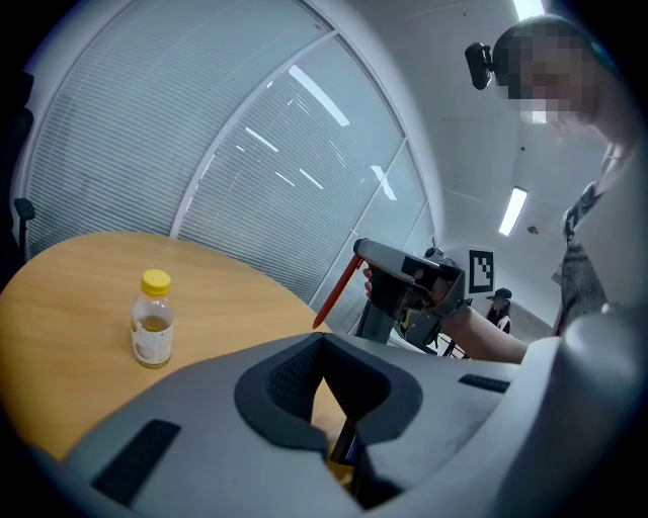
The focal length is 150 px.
The nearer to the camera, of point (388,163) and point (362,128), is point (362,128).
Of point (454,224) and point (349,118), the one nearer the lens is point (349,118).
The camera is separated from point (214,220) by 27.0 inches.
Relative to the camera, point (246,242) sits at a depth of 33.1 inches.
The range from the camera to point (284,265) is 41.7 inches.
A string stretched from point (214,220) to point (246,242) would measure 8.7 inches.
distance from point (362,128) to point (454,224) is roughly 149.3 inches
